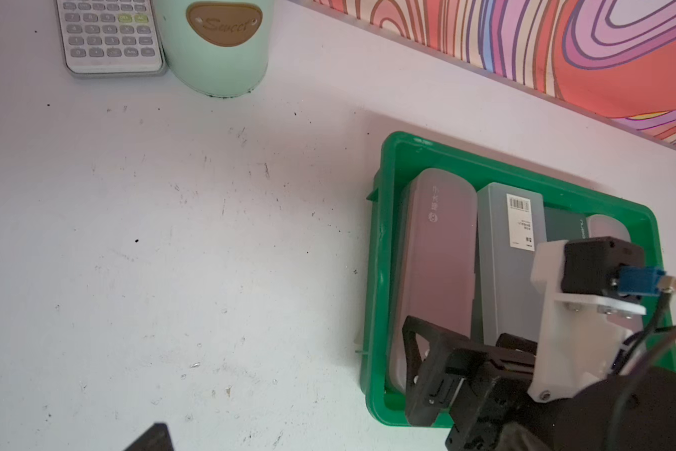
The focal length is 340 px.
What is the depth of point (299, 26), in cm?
39.5
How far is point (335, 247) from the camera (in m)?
0.347
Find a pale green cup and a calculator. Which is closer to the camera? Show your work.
Pale green cup: at (214, 35), depth: about 27.3 cm
Calculator: at (105, 14), depth: about 31.1 cm
Depths: 27.3 < 31.1
Closer to the camera: pale green cup
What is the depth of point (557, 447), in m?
0.139
